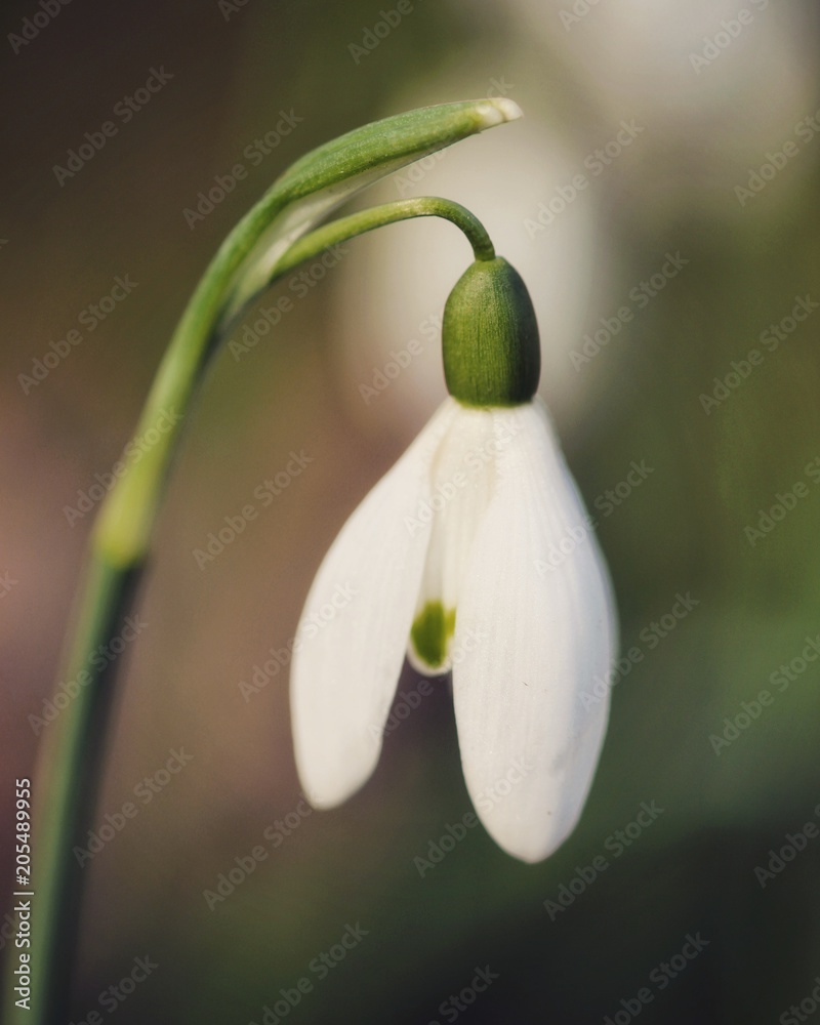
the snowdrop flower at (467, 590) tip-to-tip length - 0.03m
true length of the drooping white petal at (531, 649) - 0.02m
